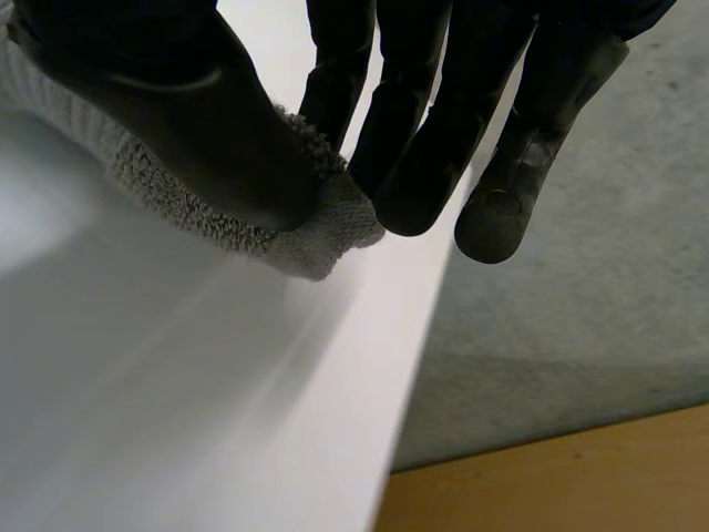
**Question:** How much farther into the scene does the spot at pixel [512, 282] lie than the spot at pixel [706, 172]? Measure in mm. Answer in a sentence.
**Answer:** From the camera, the spot at pixel [512, 282] is more distant than the spot at pixel [706, 172] by 170 millimetres.

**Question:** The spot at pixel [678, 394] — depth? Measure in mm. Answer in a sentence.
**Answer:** The estimated depth of the spot at pixel [678, 394] from the camera is 725 millimetres.

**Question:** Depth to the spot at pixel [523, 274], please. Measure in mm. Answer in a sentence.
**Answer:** The depth of the spot at pixel [523, 274] is 709 millimetres.

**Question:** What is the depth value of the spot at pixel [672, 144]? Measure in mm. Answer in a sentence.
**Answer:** The spot at pixel [672, 144] sits 550 millimetres from the camera.

